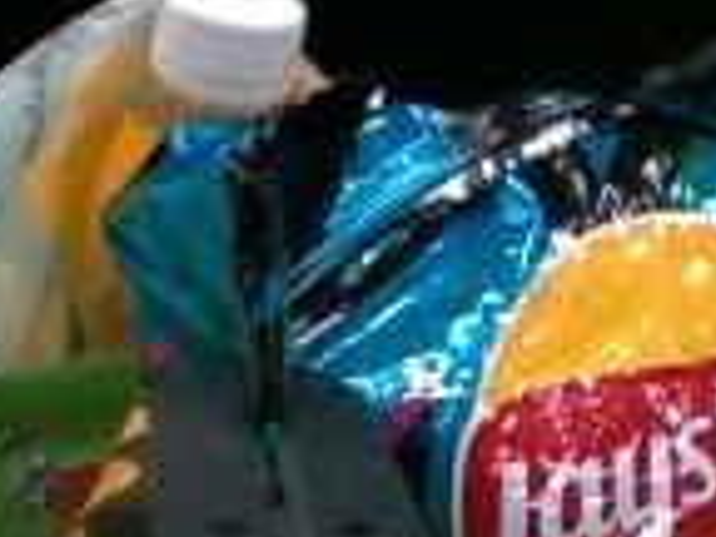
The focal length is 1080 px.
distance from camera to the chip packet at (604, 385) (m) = 0.12
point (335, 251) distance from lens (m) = 0.12
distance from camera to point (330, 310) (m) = 0.12
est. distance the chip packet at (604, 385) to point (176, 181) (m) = 0.05
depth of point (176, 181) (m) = 0.12
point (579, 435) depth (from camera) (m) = 0.12
